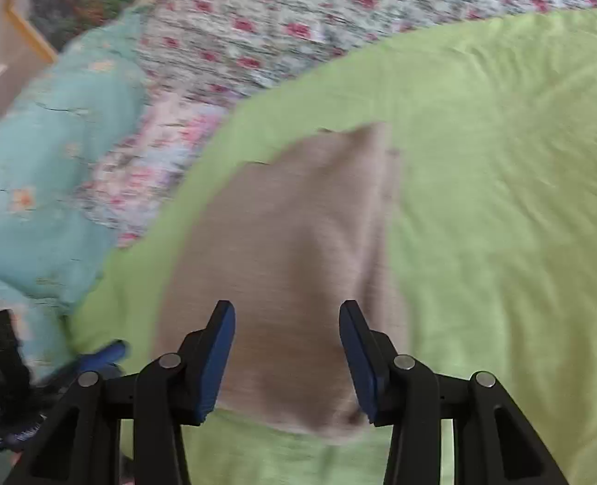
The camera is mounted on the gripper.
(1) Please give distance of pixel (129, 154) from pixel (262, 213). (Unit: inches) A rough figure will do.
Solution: 20in
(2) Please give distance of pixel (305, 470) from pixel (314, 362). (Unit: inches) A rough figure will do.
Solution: 3in
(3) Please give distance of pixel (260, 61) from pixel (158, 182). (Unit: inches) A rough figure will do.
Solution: 14in
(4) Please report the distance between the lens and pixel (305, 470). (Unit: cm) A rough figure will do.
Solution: 15cm
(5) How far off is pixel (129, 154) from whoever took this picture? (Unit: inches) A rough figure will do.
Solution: 22in
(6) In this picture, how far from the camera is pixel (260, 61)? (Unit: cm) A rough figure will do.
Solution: 51cm
